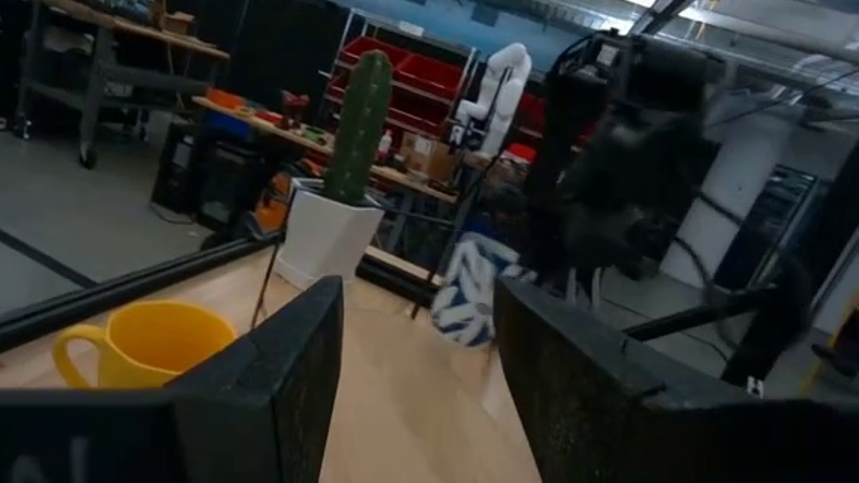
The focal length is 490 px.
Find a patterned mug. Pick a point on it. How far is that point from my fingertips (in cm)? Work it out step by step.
Where the fingertips would meet: at (427, 303), depth ~ 11.0 cm
Patterned mug: at (469, 296), depth ~ 52.2 cm
Ahead = object depth - fingertip depth = 52.2 - 11.0 = 41.2 cm
Right of the fingertips ~ 8.4 cm
Down from the fingertips ~ 6.5 cm
Total distance = sqrt(ahead**2 + right**2 + down**2) = sqrt(41.2**2 + 8.4**2 + 6.5**2) = 42.5 cm
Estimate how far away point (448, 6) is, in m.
5.311
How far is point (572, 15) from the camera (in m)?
4.952
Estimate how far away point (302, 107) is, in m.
3.561
